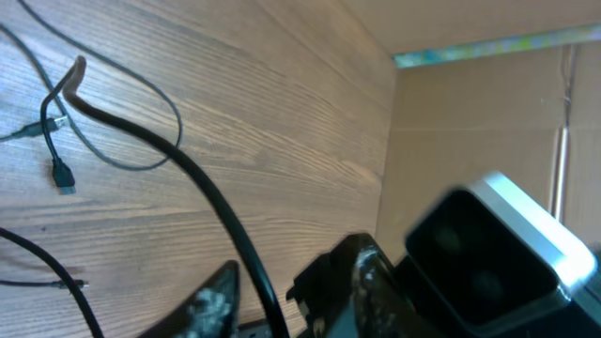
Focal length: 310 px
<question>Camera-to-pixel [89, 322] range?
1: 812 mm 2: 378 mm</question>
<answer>2</answer>
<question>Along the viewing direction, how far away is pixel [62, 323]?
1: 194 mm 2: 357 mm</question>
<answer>2</answer>
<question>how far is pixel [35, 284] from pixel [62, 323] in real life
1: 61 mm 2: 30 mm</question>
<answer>1</answer>
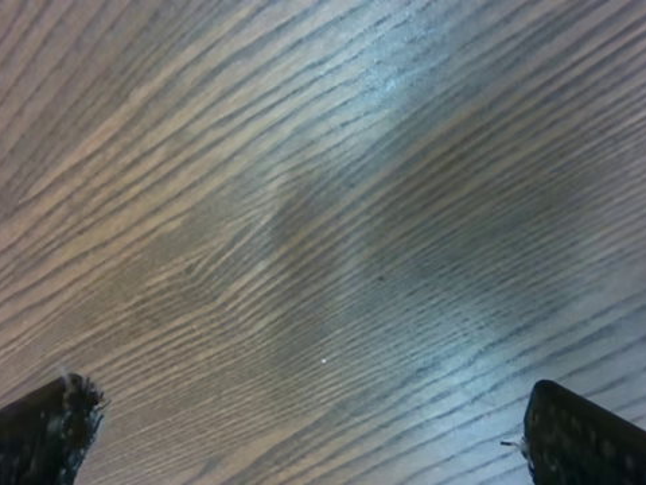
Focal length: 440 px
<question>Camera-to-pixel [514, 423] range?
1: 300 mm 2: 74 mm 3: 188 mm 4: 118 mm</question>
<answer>3</answer>
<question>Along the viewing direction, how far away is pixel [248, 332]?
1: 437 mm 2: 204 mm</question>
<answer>2</answer>
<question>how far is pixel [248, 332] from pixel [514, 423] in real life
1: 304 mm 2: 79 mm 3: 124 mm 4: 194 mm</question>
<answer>3</answer>
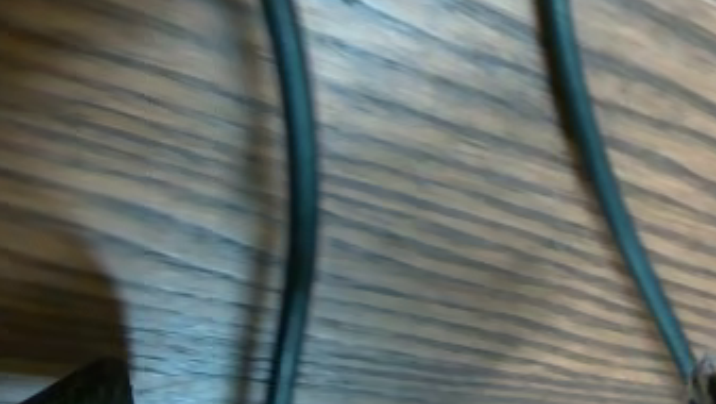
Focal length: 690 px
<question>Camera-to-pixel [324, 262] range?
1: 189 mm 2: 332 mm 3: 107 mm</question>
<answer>3</answer>
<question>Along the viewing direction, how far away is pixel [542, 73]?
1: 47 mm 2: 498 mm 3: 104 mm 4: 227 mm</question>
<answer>3</answer>
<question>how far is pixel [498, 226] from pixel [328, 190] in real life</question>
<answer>30 mm</answer>
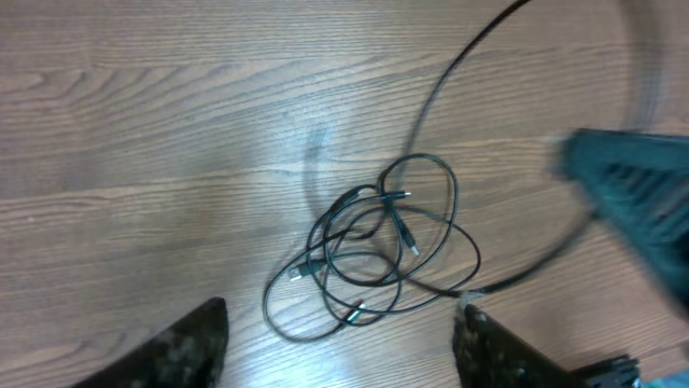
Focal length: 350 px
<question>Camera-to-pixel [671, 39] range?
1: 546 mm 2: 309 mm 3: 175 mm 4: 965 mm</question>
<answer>1</answer>
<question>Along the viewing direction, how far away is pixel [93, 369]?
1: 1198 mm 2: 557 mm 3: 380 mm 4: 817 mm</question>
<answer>3</answer>
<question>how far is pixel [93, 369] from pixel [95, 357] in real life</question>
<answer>13 mm</answer>
